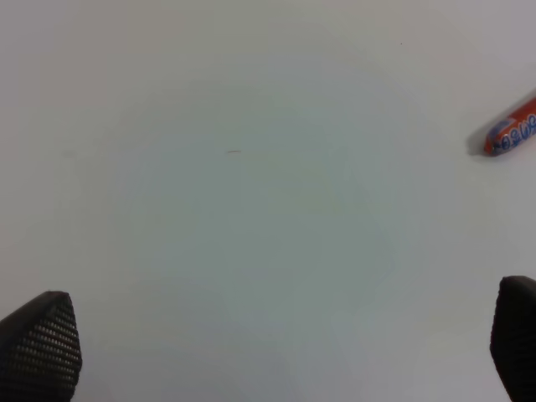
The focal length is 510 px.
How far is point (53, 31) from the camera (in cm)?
53.1
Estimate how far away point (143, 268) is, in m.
0.391
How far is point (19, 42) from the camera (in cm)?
52.0
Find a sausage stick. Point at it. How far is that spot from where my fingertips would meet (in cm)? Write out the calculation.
Where the fingertips would meet: pixel (286, 320), depth ≈ 12.0 cm
Sausage stick: pixel (512, 133), depth ≈ 44.2 cm
Forward = object depth - fingertip depth = 44.2 - 12.0 = 32.2 cm
Right of the fingertips ≈ 20.4 cm
Down from the fingertips ≈ -8.7 cm
Distance = √(forward² + right² + down²) = √(32.2² + 20.4² + (-8.7)²) = 39.1 cm
